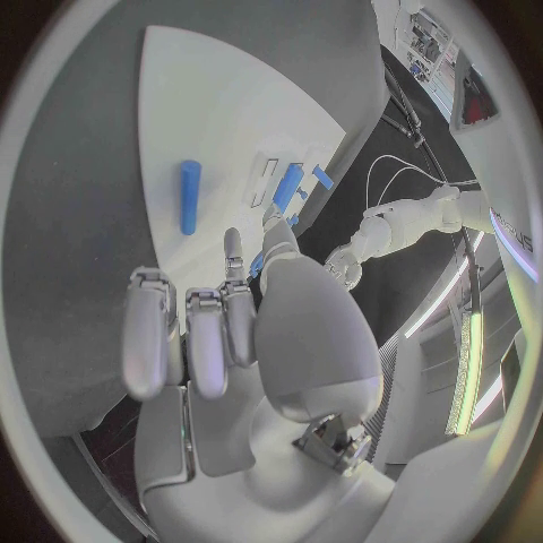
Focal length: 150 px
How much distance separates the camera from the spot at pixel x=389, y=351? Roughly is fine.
The camera is 53 in from the spot at pixel x=389, y=351.
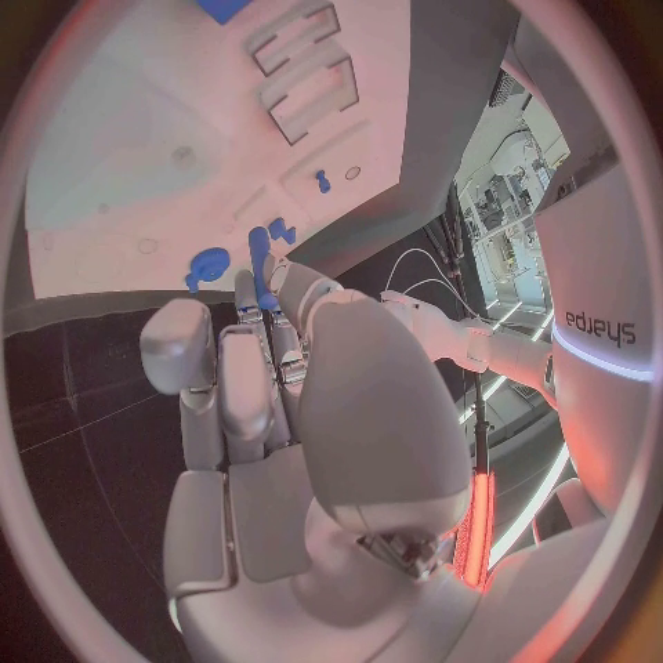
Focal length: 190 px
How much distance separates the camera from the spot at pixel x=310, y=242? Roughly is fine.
The camera is 15 in from the spot at pixel x=310, y=242.
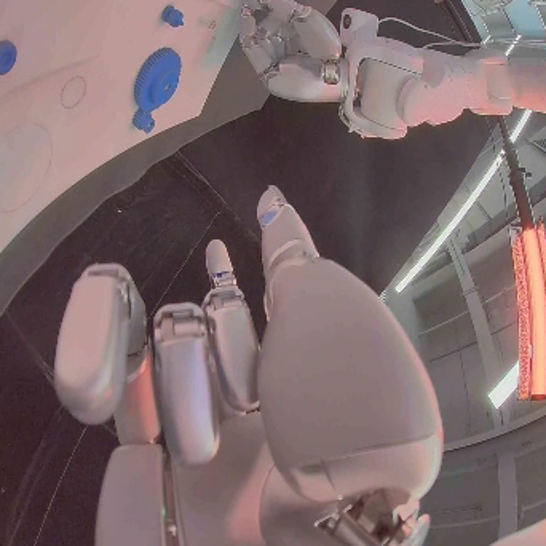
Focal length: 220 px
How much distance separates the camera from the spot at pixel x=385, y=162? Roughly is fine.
The camera is 31 in from the spot at pixel x=385, y=162.
